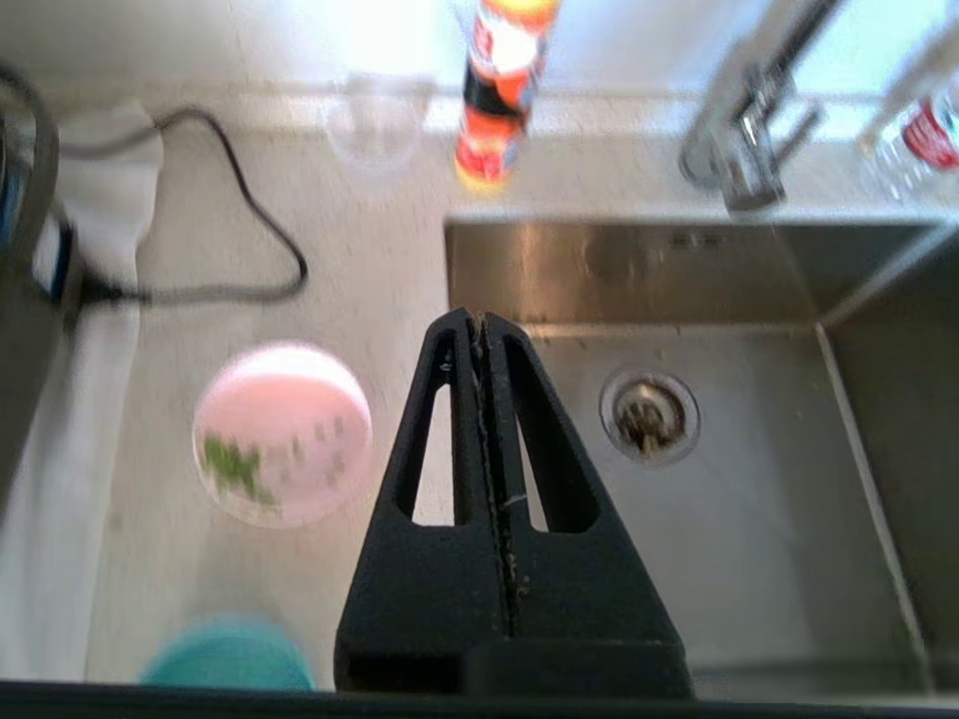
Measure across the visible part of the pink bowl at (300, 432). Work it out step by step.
Physical size: about 12.3 cm
Endpoints: (193, 445), (371, 425)
Size in the image = sqrt((371 - 193)^2 + (445 - 425)^2) = 179 px
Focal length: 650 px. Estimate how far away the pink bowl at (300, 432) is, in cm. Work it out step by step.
Distance = focal length * physical size / size in the image = 650 * 12.3 / 179 = 44.7 cm
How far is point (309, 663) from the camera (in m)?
0.42
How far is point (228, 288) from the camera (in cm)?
52.3
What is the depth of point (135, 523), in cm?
45.3
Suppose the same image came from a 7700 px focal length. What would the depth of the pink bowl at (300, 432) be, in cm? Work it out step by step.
Distance = focal length * physical size / size in the image = 7700 * 12.3 / 179 = 529.1 cm
